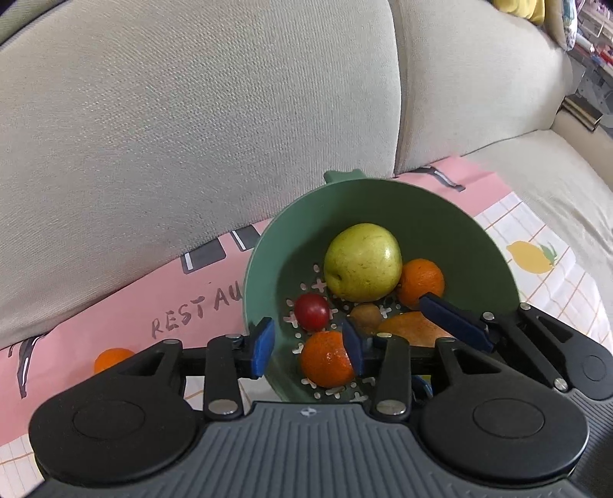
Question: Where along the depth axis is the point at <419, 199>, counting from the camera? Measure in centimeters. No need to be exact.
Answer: 22cm

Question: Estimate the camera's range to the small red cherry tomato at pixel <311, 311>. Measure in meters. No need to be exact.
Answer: 0.22m

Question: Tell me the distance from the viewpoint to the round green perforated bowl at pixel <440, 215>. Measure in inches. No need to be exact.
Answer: 9in

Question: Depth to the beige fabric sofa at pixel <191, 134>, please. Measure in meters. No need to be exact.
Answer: 0.22m

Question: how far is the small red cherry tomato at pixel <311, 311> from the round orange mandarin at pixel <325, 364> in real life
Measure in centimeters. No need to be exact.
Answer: 5cm

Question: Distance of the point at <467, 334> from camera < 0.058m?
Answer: no

